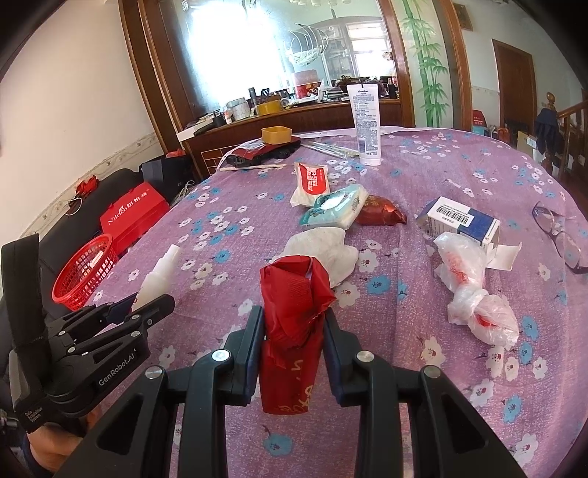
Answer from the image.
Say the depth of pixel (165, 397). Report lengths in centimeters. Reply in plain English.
The camera sees pixel (165, 397) at a depth of 5.9 centimeters.
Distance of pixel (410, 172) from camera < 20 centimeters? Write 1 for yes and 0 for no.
0
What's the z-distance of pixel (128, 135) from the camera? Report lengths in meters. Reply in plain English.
The z-distance from the camera to pixel (128, 135) is 1.177 meters.
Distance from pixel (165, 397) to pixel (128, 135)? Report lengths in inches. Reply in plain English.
As the crow flies, pixel (128, 135) to pixel (165, 397) is 73.1 inches.
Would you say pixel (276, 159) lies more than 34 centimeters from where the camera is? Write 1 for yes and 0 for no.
1
